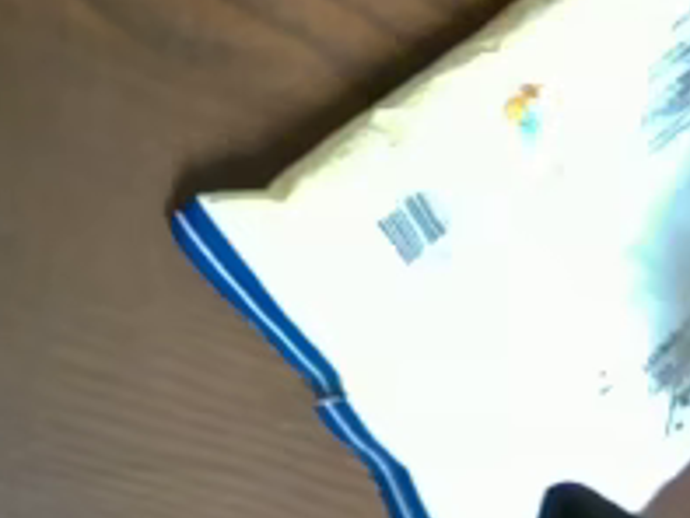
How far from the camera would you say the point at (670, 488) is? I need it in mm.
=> 370 mm
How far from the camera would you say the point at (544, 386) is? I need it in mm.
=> 317 mm
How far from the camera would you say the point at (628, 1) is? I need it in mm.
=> 326 mm
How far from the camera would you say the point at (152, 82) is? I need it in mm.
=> 281 mm
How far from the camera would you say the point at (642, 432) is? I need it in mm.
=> 333 mm
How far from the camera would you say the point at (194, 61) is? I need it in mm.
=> 286 mm
